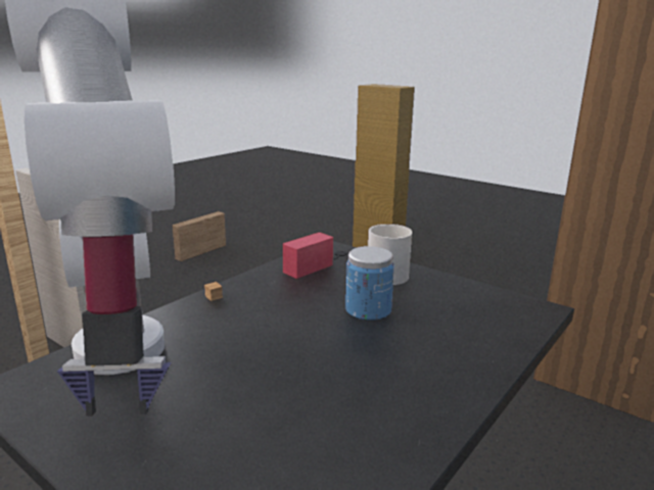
<question>Please tell me the depth of the block seen at (308, 254) as seen from the camera.</question>
<answer>46.8in</answer>
<question>Between the surface at (134, 201) and the jar seen at (369, 283), what's closest to the camera?</question>
<answer>The surface at (134, 201)</answer>
<question>Between the block seen at (308, 254) and the jar seen at (369, 283), how far is it?</question>
<answer>9.8in</answer>
<question>What's the spatial distance between the surface at (111, 266) and the surface at (63, 306)?</question>
<answer>82.4in</answer>
<question>Estimate the distance that separates the surface at (61, 36) and the surface at (134, 201).</question>
<answer>7.8in</answer>
<question>Now find how far the surface at (53, 71) is from the surface at (305, 313).</question>
<answer>24.6in</answer>
<question>What depth would a depth sensor at the camera report for the surface at (61, 36)?</question>
<answer>21.5in</answer>
